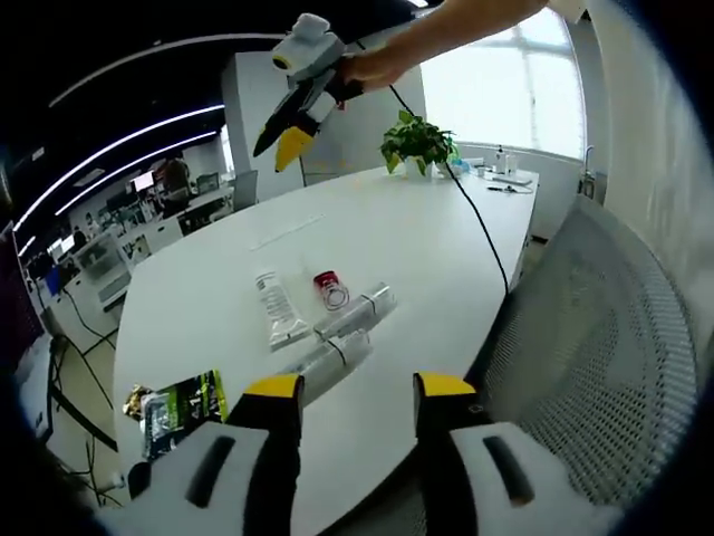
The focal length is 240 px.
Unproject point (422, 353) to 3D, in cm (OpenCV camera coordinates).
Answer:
(7.2, 9.9, 25.8)

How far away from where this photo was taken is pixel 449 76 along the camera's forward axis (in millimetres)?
1708

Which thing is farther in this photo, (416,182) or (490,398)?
(416,182)

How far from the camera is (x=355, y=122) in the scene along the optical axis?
8.707ft

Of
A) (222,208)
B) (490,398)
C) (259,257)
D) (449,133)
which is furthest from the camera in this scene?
(222,208)

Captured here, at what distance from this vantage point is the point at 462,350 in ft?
0.82

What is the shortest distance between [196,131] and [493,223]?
5.98 metres

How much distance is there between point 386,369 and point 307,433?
0.11 meters

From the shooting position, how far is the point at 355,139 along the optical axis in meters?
2.79

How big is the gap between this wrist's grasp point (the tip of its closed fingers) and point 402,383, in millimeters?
134

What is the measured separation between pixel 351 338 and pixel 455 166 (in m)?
1.14

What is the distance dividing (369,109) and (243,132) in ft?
5.13

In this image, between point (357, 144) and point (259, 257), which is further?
point (357, 144)

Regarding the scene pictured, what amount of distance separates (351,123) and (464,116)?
4.873ft

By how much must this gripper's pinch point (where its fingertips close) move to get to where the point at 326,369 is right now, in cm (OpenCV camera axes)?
(-3.4, 5.6, 10.9)

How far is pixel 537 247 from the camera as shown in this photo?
177.4 cm

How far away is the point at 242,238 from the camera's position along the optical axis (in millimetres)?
687

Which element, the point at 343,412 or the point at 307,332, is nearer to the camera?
the point at 343,412

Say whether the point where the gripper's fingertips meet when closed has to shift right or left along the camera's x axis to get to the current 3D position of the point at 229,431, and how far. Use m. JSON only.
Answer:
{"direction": "left", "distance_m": 0.041}

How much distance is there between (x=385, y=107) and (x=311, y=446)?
300.7 centimetres

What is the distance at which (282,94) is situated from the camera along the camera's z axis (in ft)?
7.60

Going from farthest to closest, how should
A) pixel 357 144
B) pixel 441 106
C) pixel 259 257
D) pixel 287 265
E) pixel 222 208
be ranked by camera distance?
pixel 357 144 > pixel 222 208 > pixel 441 106 > pixel 259 257 > pixel 287 265

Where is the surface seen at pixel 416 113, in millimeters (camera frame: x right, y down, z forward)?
(613, -1715, 2143)

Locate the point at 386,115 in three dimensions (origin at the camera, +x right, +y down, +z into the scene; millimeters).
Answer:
(302, -1822, 2370)

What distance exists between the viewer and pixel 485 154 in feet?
6.24

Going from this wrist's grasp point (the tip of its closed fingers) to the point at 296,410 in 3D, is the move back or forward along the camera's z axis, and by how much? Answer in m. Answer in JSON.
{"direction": "back", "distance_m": 0.045}

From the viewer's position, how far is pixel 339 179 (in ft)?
4.54
